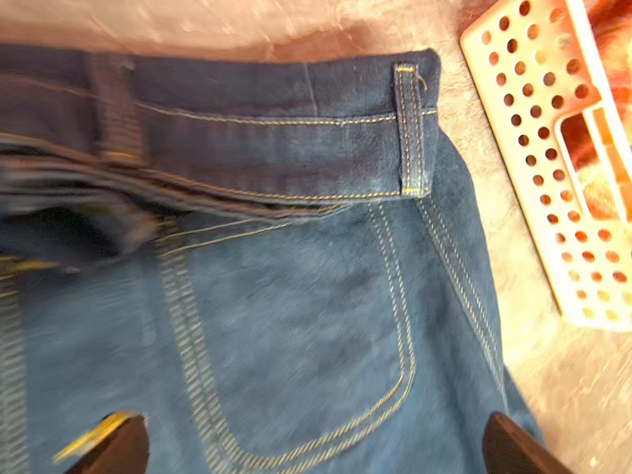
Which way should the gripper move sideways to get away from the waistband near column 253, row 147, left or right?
Right.
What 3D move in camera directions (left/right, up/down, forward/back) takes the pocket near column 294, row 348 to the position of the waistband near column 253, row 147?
Left by 1.9 cm, up by 9.8 cm, back by 2.0 cm.
